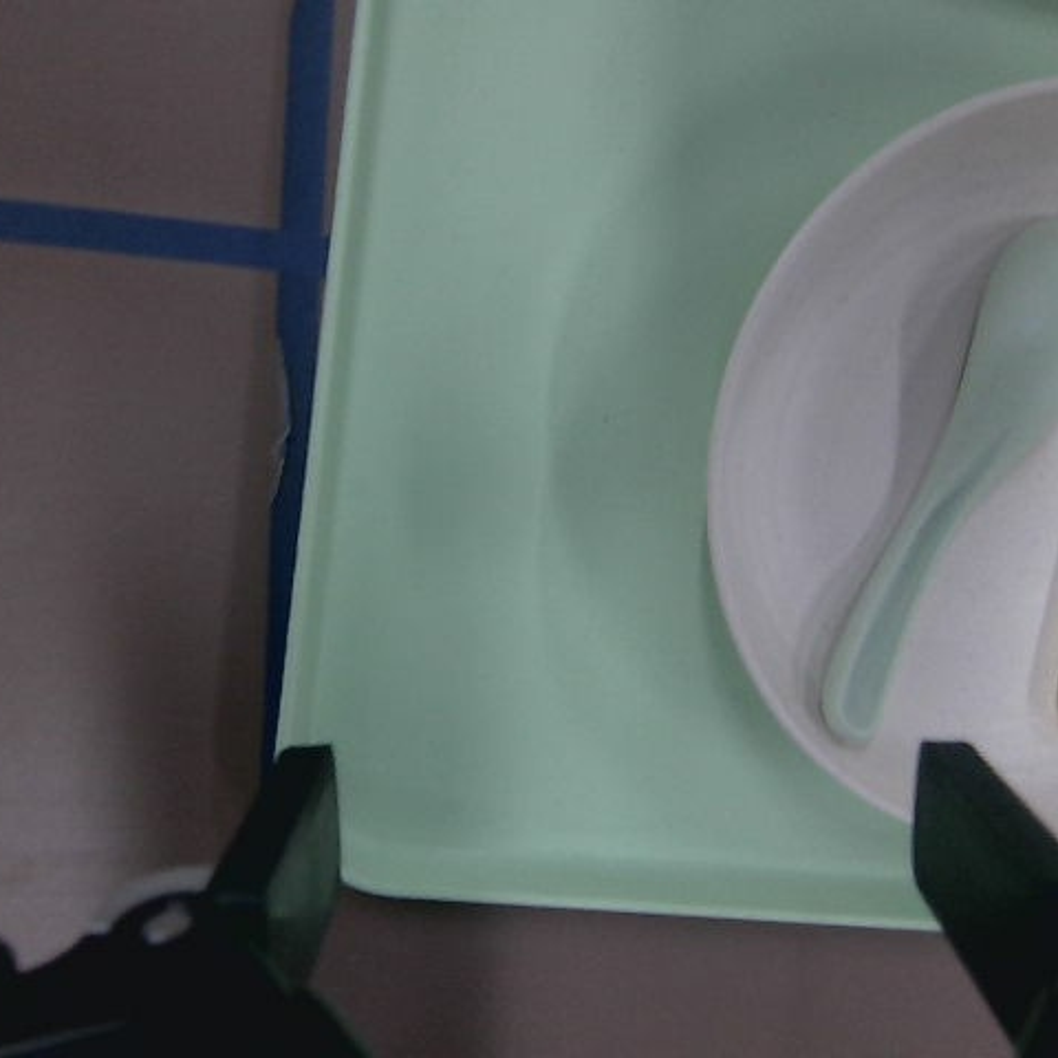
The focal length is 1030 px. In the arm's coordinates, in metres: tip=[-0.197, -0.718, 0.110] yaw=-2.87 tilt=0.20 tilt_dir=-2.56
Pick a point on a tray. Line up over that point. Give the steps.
Tray: at (490, 441)
Spot straight below the gripper: (522, 617)
Error right in the picture ≈ -0.007 m
Error up in the picture ≈ 0.046 m
Picture right, in the arm's axes = (cos(yaw), sin(yaw)) = (cos(-2.87), sin(-2.87)) = (-0.963, -0.268)
Picture up, in the arm's axes = (-sin(yaw), cos(yaw)) = (0.268, -0.963)
Move = error right × picture right + error up × picture up = -0.007 × (-0.963, -0.268) + 0.046 × (0.268, -0.963) = (0.019, -0.042) m
New position = tip + move = (-0.197, -0.718) + (0.019, -0.042) = (-0.178, -0.760) m
Length of the move = √(0.019² + (-0.042)²) = 0.046 m
Lined up before the move (within 0.02 m)? 0.046 ≥ 0.02, so no
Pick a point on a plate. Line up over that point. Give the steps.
Plate: at (796, 508)
Spot straight below the gripper: (522, 617)
Error right in the picture ≈ 0.071 m
Error up in the picture ≈ 0.027 m
Picture right, in the arm's axes = (cos(yaw), sin(yaw)) = (cos(-2.87), sin(-2.87)) = (-0.963, -0.268)
Picture up, in the arm's axes = (-sin(yaw), cos(yaw)) = (0.268, -0.963)
Move = error right × picture right + error up × picture up = 0.071 × (-0.963, -0.268) + 0.027 × (0.268, -0.963) = (-0.061, -0.045) m
New position = tip + move = (-0.197, -0.718) + (-0.061, -0.045) = (-0.258, -0.763) m
Length of the move = √((-0.061)² + (-0.045)²) = 0.076 m
Lined up before the move (within 0.02 m)? 0.076 ≥ 0.02, so no
